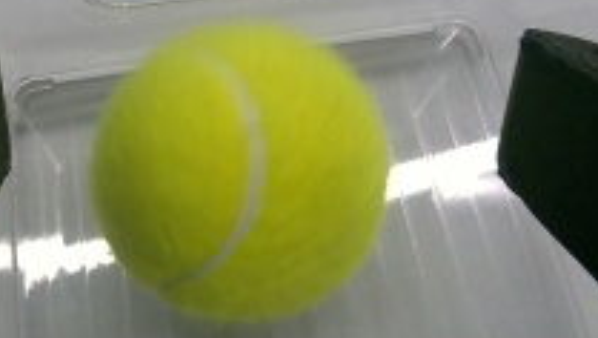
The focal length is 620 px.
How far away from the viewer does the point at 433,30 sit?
0.21 metres

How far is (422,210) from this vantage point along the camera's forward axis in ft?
0.62

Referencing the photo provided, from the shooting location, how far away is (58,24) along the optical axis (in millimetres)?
190

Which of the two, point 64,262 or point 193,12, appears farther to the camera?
point 193,12

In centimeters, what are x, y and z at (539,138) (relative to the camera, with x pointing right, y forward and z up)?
(3.5, 9.9, 0.5)

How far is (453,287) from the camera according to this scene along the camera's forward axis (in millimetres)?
182

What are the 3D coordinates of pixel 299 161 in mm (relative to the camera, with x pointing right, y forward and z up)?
(-1, 128, 2)

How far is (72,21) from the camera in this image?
0.627 feet

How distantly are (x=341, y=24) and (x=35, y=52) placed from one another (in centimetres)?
9.9

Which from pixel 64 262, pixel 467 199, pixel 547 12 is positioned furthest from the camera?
pixel 547 12

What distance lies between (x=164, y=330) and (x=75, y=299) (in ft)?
0.09

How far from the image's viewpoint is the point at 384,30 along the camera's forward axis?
20.5cm

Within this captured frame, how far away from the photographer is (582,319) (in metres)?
0.18

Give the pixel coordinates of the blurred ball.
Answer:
(241, 170)

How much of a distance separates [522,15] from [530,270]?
0.08 m

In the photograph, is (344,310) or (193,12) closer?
(344,310)

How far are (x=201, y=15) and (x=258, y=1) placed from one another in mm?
20

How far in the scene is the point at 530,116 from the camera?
3.93 inches
